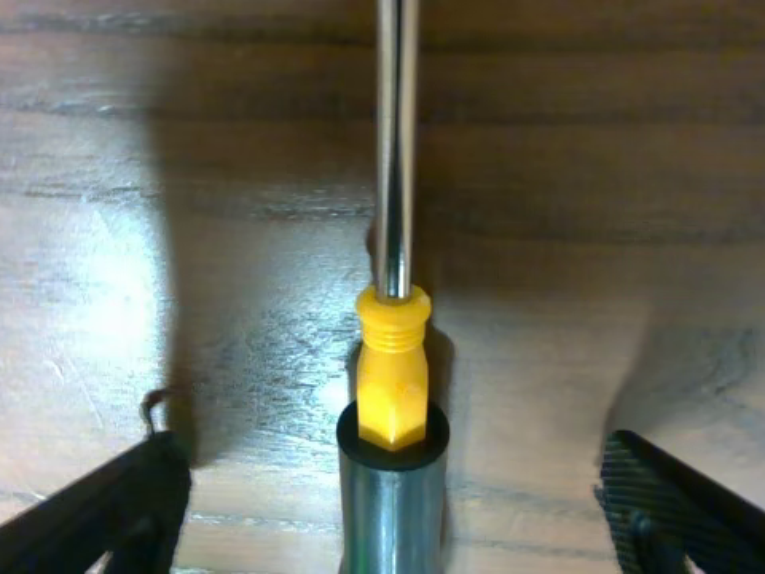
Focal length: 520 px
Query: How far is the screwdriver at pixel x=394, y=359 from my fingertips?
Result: 0.034 metres
